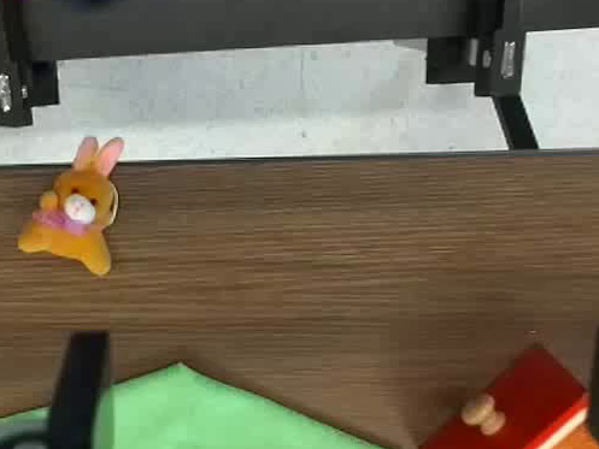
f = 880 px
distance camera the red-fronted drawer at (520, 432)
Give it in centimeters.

I'd say 59.1 centimeters.

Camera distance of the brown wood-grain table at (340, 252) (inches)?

Its depth is about 23.6 inches.

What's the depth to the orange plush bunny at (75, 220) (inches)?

The orange plush bunny at (75, 220) sits about 21.0 inches away.

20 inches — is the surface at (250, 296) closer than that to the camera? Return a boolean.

False

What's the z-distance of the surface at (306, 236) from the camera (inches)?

About 23.2 inches.

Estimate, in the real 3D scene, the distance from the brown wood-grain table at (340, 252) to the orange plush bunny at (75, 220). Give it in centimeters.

About 17.9 centimeters, straight-line.

